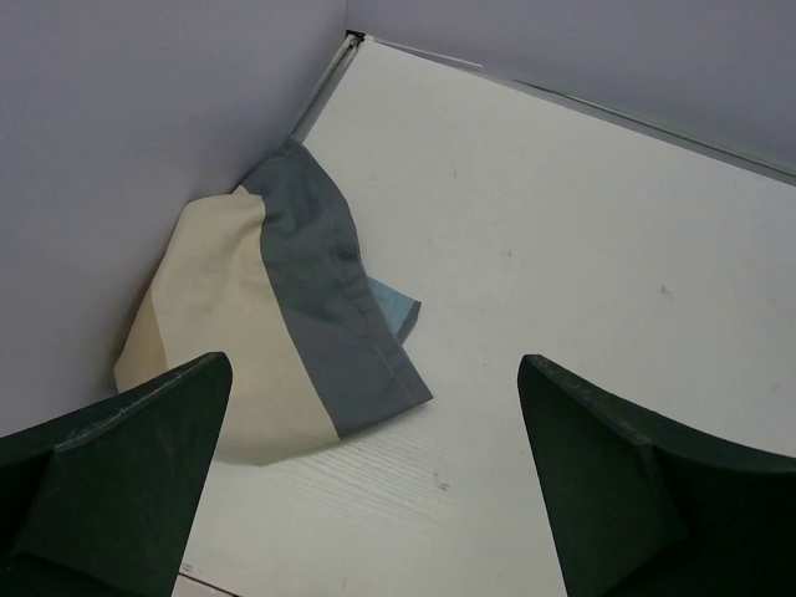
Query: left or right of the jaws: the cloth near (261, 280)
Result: Left
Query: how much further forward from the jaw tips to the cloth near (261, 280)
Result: About 9.5 inches
